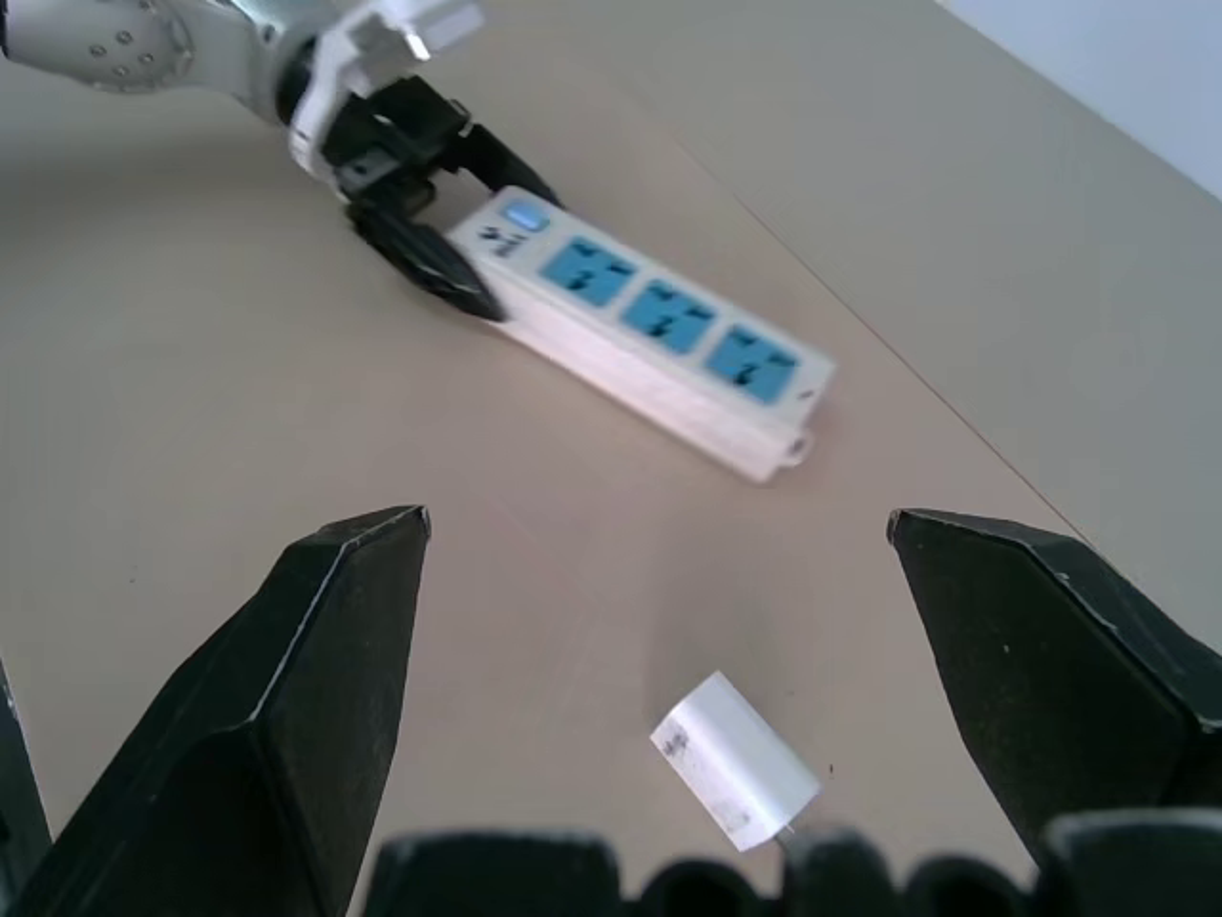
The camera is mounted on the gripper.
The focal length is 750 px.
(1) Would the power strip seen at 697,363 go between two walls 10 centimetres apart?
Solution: yes
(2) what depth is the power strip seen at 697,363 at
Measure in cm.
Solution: Roughly 32.3 centimetres.
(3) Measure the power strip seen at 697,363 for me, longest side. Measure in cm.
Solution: around 17.8 centimetres
